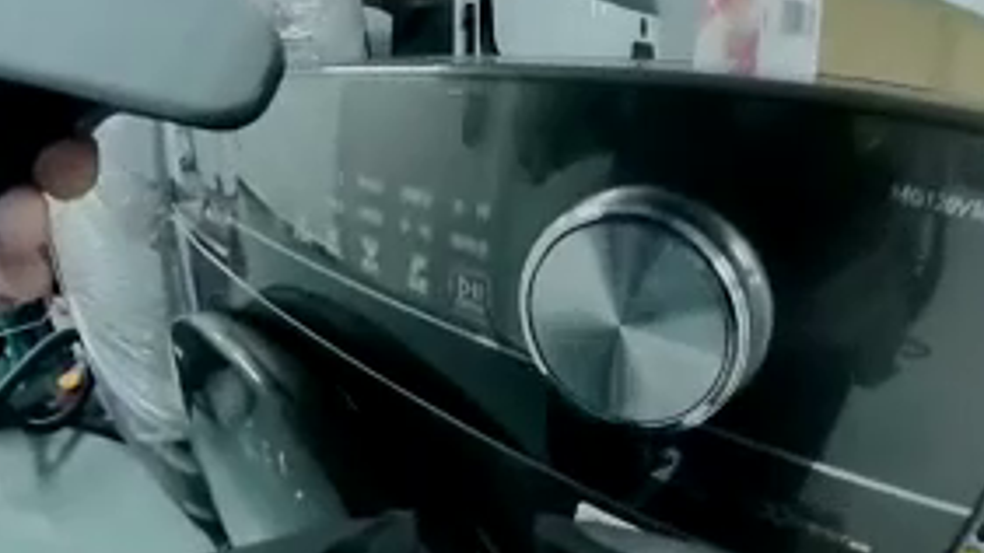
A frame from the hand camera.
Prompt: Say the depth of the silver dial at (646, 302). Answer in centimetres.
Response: Its depth is about 12.7 centimetres.

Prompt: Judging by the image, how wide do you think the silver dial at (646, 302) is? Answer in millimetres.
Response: About 63 millimetres.

